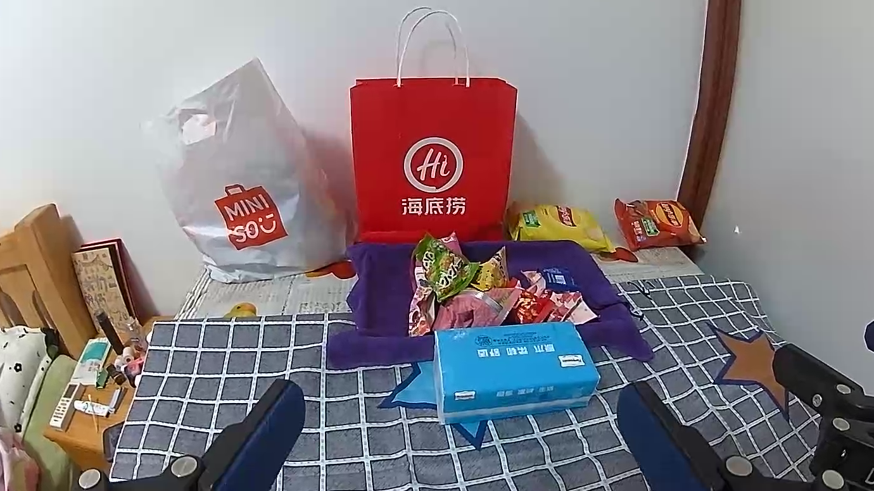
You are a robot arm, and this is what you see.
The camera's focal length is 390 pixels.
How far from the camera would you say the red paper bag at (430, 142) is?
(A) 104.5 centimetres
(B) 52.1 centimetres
B
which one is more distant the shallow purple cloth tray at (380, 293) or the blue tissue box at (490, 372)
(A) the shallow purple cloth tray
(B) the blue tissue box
A
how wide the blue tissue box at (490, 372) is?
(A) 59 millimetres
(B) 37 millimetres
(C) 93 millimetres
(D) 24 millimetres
C
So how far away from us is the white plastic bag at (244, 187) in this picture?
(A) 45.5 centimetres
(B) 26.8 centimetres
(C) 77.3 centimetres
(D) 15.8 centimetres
A
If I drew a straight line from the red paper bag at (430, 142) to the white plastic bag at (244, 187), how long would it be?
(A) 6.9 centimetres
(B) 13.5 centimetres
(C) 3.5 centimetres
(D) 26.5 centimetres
D
